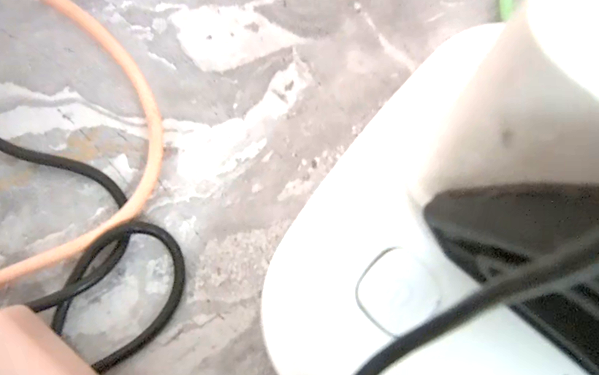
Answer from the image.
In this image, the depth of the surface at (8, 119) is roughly fourteen centimetres.
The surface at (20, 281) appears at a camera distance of twelve centimetres.
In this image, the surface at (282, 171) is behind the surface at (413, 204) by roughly four centimetres.
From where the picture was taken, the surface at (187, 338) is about twelve centimetres away.
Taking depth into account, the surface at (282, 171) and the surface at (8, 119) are eight centimetres apart.
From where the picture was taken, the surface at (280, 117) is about fourteen centimetres away.
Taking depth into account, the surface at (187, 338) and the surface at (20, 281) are four centimetres apart.
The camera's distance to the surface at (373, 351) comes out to ten centimetres.
